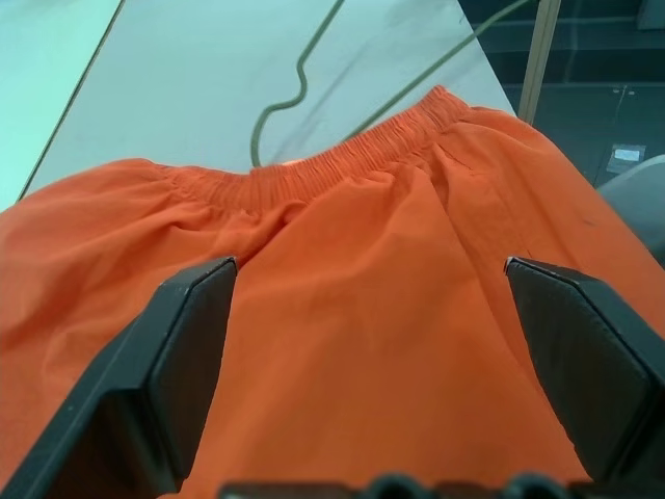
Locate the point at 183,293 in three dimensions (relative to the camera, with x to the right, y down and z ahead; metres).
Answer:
(-0.028, 0.008, 0.076)

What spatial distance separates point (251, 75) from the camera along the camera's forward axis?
36.8cm

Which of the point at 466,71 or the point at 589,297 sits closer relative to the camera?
the point at 589,297

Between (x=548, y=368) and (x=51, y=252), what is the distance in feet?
0.773

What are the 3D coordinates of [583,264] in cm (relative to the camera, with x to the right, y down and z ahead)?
(11.0, 0.6, 17.7)

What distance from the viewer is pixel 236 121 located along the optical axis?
332 mm

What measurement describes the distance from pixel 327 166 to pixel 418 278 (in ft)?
0.318

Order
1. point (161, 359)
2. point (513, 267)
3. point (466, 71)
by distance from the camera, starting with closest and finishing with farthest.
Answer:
point (161, 359)
point (513, 267)
point (466, 71)

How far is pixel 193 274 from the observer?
0.086 m

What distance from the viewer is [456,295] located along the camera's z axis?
17.7 centimetres

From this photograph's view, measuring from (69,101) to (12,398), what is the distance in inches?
13.82

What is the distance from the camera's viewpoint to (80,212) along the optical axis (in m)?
0.231

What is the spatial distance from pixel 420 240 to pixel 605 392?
4.94 inches

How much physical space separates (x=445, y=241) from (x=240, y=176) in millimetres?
129

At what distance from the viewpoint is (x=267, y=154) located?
0.981ft

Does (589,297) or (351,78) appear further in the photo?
(351,78)

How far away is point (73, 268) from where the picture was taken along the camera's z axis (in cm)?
20.5

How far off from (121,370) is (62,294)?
0.175m

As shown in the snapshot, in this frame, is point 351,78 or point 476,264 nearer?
point 476,264

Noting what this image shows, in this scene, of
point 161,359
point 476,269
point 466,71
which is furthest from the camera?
point 466,71

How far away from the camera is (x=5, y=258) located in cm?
21.1

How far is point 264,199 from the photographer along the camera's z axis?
0.775ft

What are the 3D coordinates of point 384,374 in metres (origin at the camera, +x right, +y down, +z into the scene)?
(0.021, 0.050, 0.165)
